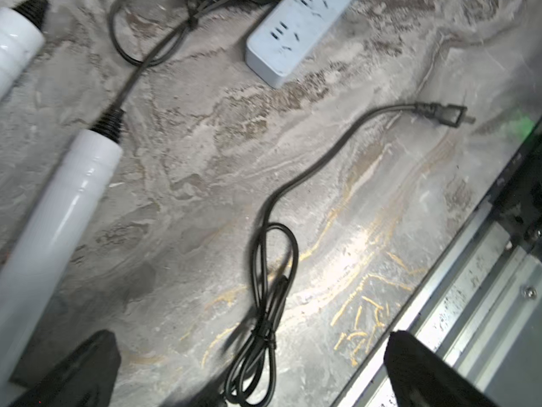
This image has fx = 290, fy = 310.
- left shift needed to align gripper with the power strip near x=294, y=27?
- Nope.
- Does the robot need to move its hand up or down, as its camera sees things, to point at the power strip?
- Up.
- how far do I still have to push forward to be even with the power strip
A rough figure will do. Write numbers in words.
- Twenty-two centimetres.
